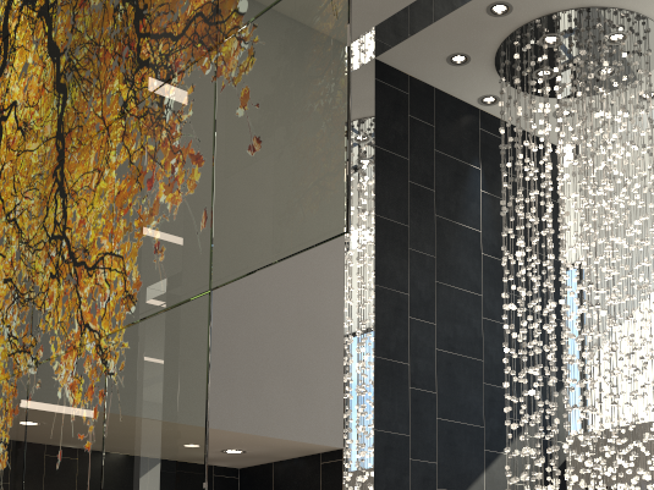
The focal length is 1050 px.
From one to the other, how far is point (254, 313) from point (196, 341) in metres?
4.99

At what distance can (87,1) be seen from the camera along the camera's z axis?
311cm

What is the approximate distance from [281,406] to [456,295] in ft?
6.93

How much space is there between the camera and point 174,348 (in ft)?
7.72

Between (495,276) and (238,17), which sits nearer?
(238,17)

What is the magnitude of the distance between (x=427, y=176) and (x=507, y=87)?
1056mm

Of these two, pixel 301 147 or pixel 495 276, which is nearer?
pixel 301 147

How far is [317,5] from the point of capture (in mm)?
2209

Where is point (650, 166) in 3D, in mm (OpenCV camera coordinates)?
(2396, -560, 8022)

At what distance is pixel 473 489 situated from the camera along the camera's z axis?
8.20m

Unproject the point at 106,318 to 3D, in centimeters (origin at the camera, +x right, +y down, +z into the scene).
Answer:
(-54, 18, 264)

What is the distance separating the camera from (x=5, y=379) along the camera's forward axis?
3.06 metres

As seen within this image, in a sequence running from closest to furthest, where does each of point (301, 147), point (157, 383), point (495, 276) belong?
point (301, 147)
point (157, 383)
point (495, 276)

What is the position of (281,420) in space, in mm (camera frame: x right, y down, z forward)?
(-312, 1194, 7152)

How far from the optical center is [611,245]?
25.7ft

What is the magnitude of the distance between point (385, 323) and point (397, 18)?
2212 mm

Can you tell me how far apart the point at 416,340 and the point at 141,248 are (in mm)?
5798

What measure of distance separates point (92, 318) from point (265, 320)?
4.62 metres

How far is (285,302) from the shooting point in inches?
294

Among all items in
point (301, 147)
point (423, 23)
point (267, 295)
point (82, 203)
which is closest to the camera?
point (301, 147)

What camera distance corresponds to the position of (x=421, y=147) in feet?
28.9

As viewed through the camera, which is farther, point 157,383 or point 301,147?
point 157,383

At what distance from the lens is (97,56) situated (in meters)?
2.99
